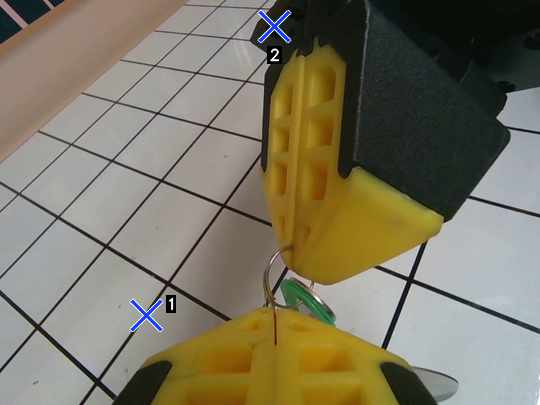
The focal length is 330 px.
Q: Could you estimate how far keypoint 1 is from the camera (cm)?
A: 31.4 cm
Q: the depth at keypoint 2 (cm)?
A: 12.3 cm
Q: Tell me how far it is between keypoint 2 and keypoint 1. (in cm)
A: 28.2 cm
